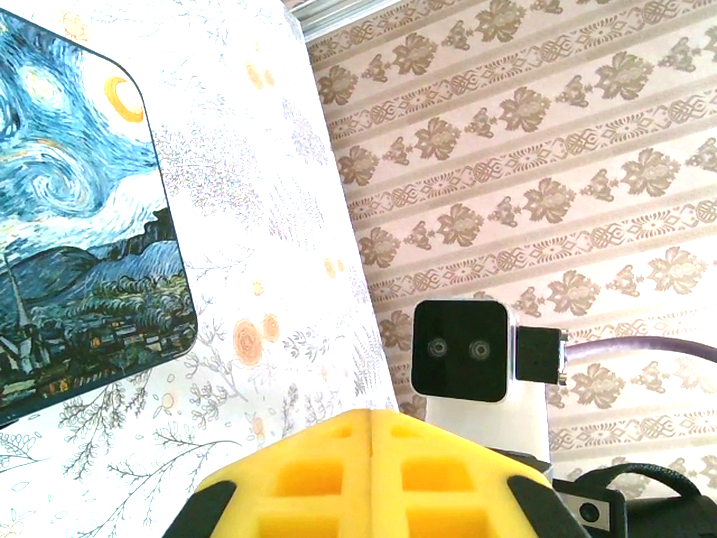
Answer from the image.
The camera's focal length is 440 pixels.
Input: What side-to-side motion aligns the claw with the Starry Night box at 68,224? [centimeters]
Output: It's 10.1 centimeters left.
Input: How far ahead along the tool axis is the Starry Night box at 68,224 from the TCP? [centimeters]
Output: Approx. 6.7 centimeters.
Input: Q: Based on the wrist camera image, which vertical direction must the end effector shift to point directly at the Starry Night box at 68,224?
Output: Looks like up.
